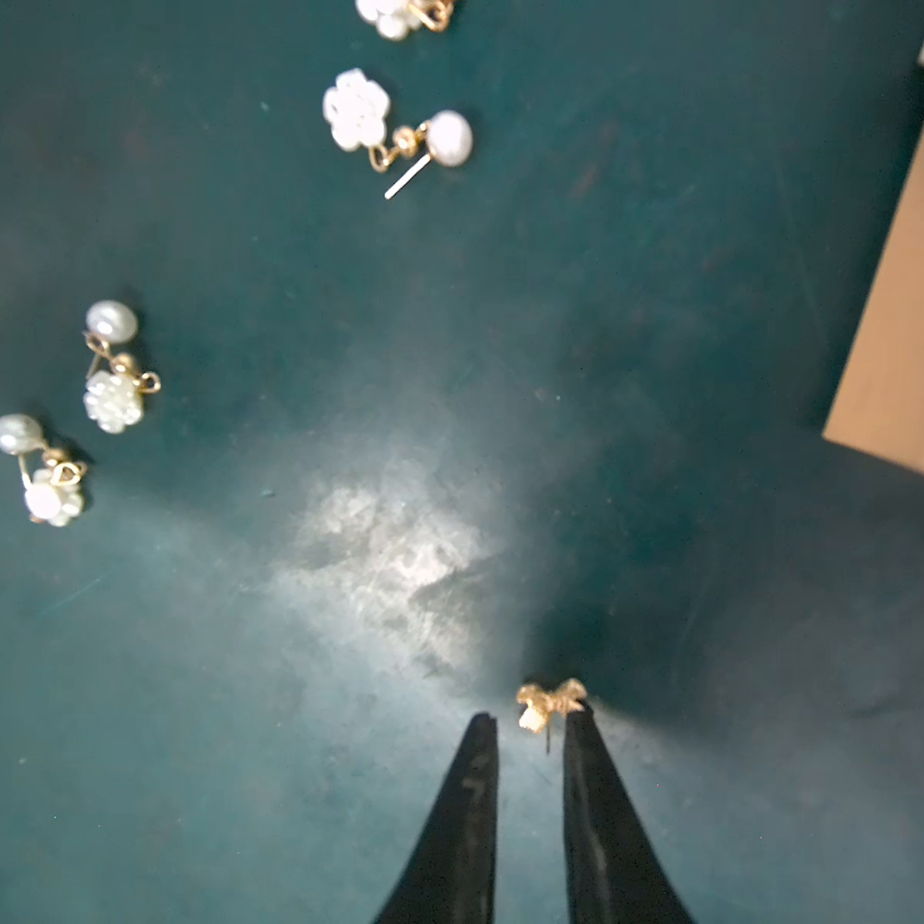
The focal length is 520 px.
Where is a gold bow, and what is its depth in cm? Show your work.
Position in the image: (538, 704)
Edges: (527, 728), (566, 681)
Size in pixels = √((566 - 527)² + (728 - 681)²) = 61 px
Actual size ≈ 1.3 cm
Distance = focal length × actual size / size in pixels = 520 × 1.3 / 61 = 11.1 cm
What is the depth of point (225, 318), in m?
0.112
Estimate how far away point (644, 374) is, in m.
0.102
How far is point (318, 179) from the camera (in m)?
0.106
